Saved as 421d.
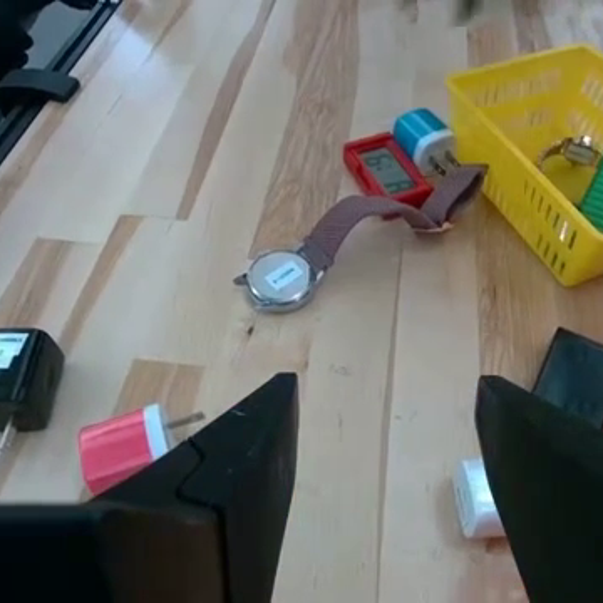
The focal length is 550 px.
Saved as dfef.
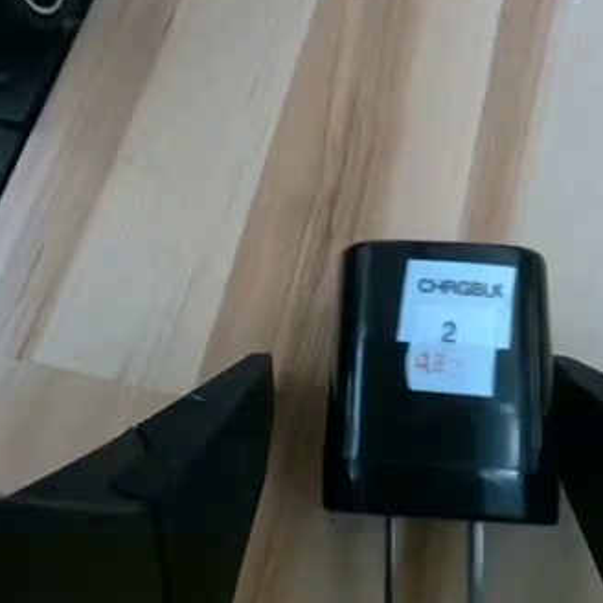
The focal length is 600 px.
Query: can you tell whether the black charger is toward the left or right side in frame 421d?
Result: left
